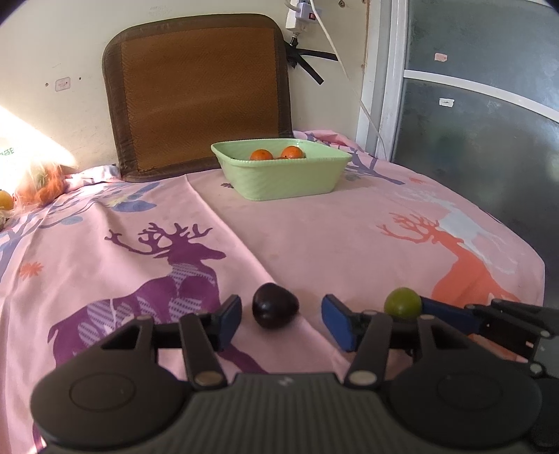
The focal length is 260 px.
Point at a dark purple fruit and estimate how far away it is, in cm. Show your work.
Location: (274, 305)
Endpoints: (254, 294), (292, 320)
Size in pixels = √((292 − 254)² + (320 − 294)²) = 46 px
Real size ≈ 2.8 cm
Depth = focal length × real size ÷ size in pixels = 260 × 2.8 ÷ 46 = 15.8 cm
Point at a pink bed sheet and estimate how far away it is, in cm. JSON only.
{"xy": [115, 251], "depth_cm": 19.8}
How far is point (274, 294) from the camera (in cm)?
15.6
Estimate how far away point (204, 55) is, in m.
0.399
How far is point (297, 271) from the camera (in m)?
0.207
